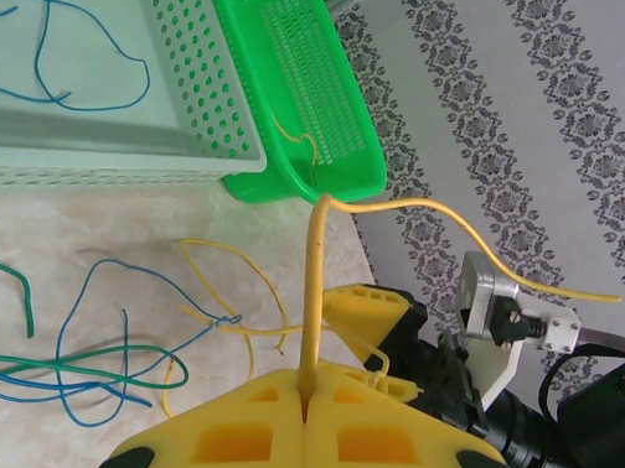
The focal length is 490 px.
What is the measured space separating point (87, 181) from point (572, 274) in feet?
2.05

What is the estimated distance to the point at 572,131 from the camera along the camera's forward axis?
66.1cm

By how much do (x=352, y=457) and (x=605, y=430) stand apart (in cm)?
25.6

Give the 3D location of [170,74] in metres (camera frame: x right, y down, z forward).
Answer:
(-0.140, -0.157, 0.472)

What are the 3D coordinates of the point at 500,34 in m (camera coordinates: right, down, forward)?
(0.270, -0.288, 0.695)

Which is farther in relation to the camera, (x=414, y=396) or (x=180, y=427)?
(x=414, y=396)

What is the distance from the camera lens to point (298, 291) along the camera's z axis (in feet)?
1.83

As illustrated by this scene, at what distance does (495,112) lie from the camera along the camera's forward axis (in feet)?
2.32

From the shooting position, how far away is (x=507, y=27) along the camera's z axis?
2.263ft

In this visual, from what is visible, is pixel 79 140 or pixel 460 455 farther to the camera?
pixel 79 140

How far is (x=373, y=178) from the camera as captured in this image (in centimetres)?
62.5

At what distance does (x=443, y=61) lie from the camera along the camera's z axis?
2.420 feet

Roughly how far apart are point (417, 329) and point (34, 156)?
0.857 feet

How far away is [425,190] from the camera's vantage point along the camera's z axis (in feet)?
2.52

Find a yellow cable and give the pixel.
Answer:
[315,277]

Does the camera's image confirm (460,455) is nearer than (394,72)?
Yes

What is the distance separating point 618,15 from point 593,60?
5.9 centimetres

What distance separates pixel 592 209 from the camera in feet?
2.16
